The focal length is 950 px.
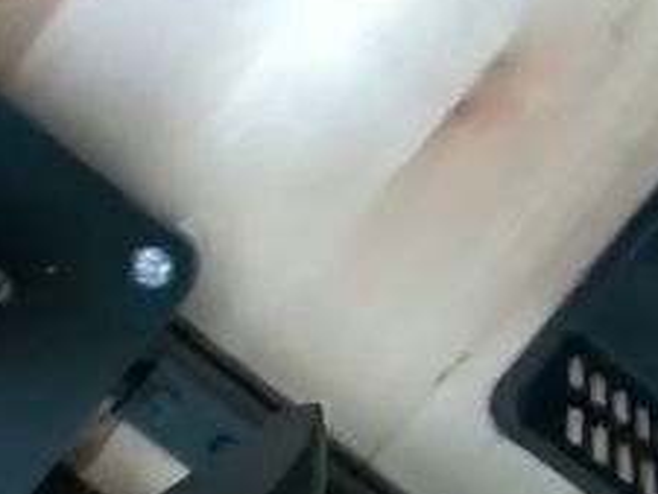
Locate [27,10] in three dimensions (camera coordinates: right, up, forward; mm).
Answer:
(-72, 57, 238)

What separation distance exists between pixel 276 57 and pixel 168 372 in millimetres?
79

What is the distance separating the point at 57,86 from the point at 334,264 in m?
0.081

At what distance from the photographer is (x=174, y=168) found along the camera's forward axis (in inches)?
9.50

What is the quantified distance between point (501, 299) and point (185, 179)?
8.5cm

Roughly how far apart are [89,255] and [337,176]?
0.203ft

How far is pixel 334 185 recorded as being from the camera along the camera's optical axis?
236 mm

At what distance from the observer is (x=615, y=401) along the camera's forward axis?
22.8 cm

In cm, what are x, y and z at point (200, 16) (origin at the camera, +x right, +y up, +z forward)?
(-3.0, 5.5, 23.2)

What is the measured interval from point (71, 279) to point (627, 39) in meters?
0.140

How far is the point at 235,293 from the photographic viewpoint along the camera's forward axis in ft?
0.808

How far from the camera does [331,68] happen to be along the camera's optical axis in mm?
230

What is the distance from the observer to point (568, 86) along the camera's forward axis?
223mm

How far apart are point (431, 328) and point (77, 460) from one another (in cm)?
9.9

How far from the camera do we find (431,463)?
0.818 ft

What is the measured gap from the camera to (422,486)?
0.824 ft

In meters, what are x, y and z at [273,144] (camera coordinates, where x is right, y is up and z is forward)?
(-0.013, 0.025, 0.236)

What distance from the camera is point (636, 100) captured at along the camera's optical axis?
0.728 ft
